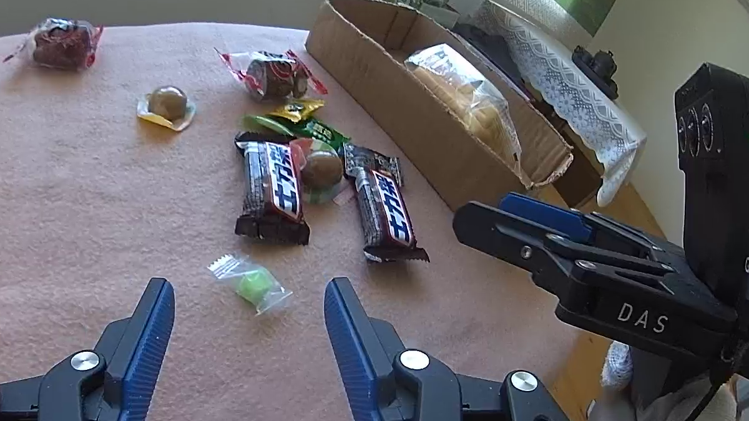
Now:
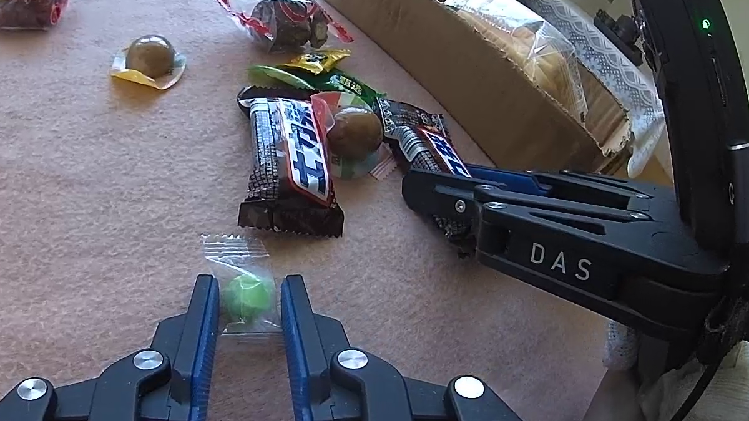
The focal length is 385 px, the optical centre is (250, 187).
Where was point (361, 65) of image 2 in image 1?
[333, 113]
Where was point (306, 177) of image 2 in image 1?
[283, 202]
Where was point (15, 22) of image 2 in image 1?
[53, 62]
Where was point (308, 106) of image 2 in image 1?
[287, 149]
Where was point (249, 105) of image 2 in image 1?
[244, 147]
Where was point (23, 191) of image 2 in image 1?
[76, 203]
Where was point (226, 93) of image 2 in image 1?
[226, 135]
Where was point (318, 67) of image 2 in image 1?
[297, 116]
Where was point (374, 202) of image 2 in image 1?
[334, 221]
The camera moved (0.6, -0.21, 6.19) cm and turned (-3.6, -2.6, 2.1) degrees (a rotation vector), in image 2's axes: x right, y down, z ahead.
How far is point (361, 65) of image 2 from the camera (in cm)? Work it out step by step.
Match in image 1: (333, 113)
Lens distortion: too large to triangulate
Depth by eye ≈ 24.0 cm
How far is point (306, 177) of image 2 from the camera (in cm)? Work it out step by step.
Match in image 1: (283, 202)
Lens distortion: small
With the camera's turn undone = (283, 202) rotated by (3.6, 2.6, -2.1) degrees = (301, 176)
Disparity in x = 301 − 306 = -5 px, too small to triangulate
Depth by eye ≈ 14.3 cm
